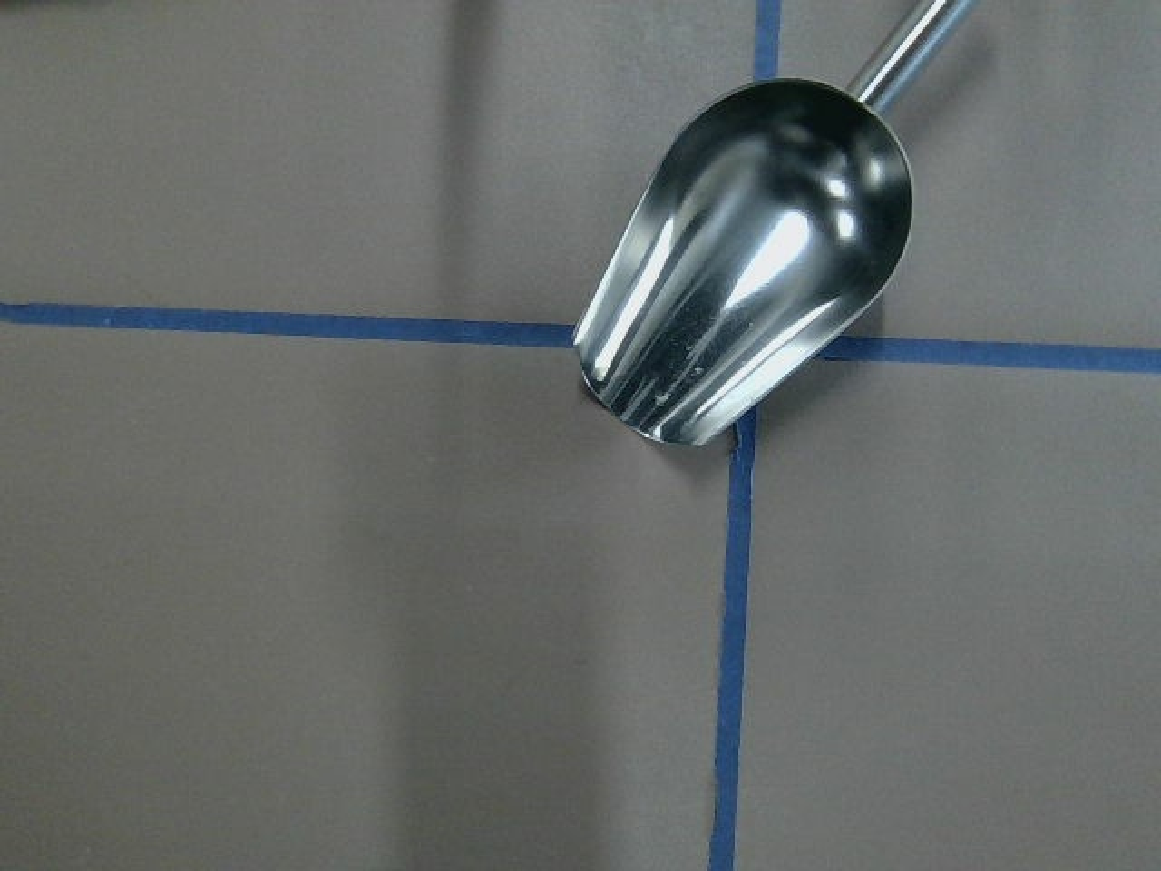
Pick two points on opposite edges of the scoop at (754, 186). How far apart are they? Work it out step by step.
Actual size ~ 9.4 cm
Opposite edges: (675, 141), (893, 265)
Size in the image = sqrt((893 - 675)**2 + (265 - 141)**2) = 251 px
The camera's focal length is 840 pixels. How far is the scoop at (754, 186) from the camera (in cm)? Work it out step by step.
Depth = focal length * actual size / size in the image = 840 * 9.4 / 251 = 31.5 cm
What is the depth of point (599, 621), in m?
0.354
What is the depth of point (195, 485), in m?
0.374
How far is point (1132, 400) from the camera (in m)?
0.336
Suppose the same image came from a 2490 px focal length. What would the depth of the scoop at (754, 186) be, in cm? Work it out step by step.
Depth = focal length * actual size / size in the image = 2490 * 9.4 / 251 = 93.3 cm
